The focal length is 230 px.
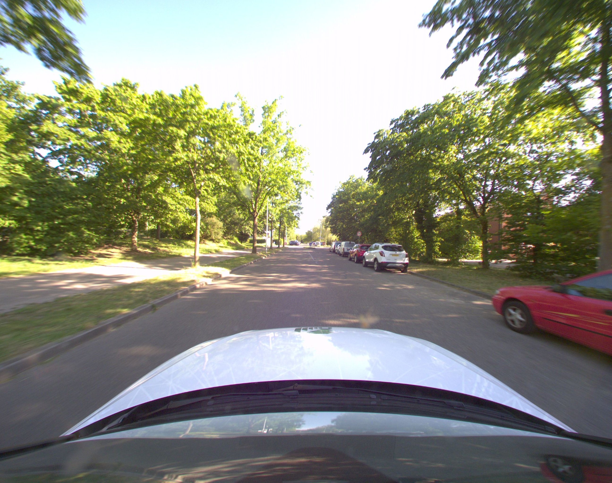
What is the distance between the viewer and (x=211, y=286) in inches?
319

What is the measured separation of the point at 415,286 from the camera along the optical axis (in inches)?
339

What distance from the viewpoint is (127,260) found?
1301 centimetres

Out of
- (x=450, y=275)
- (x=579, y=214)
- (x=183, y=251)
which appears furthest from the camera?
(x=183, y=251)

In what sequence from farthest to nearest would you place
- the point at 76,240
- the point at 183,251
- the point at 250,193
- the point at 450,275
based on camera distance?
1. the point at 250,193
2. the point at 183,251
3. the point at 76,240
4. the point at 450,275

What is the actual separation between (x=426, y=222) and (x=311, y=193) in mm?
9118

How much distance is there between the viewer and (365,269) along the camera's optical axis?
13.5 meters

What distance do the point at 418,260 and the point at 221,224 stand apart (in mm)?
24604

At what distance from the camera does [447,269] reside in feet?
41.3

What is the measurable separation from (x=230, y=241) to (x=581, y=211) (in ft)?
118

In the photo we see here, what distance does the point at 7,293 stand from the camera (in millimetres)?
5702

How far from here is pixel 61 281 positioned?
7.15 m

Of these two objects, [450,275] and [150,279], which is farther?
[450,275]

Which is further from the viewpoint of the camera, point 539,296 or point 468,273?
point 468,273

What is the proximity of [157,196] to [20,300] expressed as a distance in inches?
443

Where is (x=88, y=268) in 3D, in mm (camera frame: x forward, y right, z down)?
(10112, -9814, 1222)

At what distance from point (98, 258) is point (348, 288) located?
14.2 meters

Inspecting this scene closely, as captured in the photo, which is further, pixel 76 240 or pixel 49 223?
pixel 76 240

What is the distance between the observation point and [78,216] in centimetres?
1138

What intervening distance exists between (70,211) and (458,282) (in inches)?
726

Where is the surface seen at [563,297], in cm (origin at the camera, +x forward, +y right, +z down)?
(351, 388, 86)

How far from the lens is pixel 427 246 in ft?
53.5

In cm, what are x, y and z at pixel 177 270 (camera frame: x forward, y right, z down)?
(1021, -592, 135)
